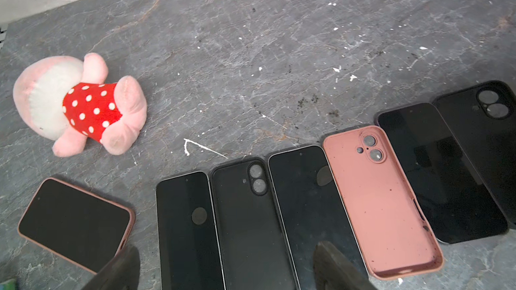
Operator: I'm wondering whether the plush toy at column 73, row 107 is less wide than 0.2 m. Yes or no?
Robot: yes
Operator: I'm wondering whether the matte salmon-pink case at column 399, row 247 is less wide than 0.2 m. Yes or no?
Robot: yes
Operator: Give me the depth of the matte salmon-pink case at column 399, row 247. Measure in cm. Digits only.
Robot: 23.4
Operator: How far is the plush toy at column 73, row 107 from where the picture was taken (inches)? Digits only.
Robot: 11.3
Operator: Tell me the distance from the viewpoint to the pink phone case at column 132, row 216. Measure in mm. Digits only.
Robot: 282
